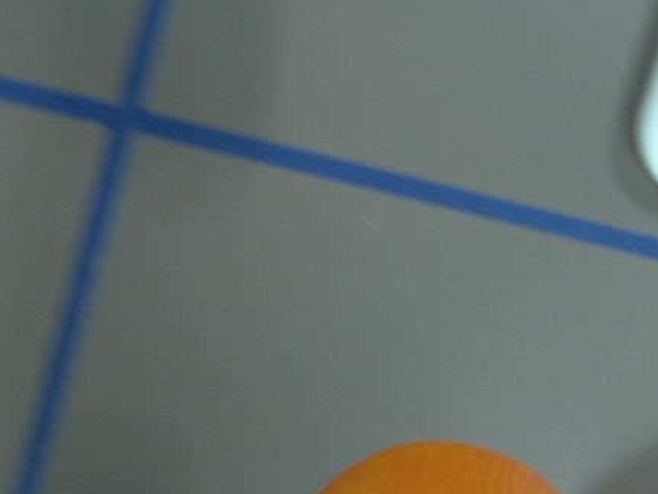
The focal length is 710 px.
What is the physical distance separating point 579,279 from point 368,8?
15.0 cm

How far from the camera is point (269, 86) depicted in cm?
30.3

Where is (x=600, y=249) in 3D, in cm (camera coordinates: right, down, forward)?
(12.1, 0.1, 31.0)

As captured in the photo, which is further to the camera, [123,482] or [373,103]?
[123,482]

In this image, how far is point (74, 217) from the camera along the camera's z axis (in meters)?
0.31

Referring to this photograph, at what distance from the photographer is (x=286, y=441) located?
32.2cm

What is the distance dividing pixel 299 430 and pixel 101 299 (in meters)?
0.10

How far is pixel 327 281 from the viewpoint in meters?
0.31

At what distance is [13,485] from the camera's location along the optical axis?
12.80 inches

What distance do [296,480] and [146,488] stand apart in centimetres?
6.6

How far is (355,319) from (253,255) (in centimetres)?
5.2

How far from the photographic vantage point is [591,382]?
317 mm

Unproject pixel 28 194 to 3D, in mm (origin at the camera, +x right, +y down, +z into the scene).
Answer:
(-126, -22, 310)

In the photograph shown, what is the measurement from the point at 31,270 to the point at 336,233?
0.13m

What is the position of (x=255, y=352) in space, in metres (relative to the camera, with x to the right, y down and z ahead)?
(-0.032, 0.046, 0.317)

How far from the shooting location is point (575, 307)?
313mm

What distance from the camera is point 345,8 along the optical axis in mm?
299

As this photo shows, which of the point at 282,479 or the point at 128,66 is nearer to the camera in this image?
the point at 128,66

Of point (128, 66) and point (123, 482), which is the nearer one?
point (128, 66)

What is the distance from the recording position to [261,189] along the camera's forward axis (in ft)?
1.01

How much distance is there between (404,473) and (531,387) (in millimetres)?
194
